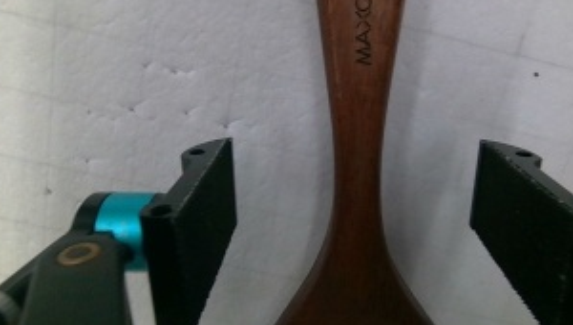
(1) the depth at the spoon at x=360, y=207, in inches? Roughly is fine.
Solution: Roughly 4 in.
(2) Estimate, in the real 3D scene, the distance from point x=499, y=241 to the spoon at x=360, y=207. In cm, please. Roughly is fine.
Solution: Roughly 3 cm.
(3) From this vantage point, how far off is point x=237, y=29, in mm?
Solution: Roughly 106 mm.
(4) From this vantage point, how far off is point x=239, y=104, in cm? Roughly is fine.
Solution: Roughly 11 cm.
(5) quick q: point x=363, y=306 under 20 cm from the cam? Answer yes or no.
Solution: Yes.
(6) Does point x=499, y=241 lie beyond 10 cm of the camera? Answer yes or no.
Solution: No.
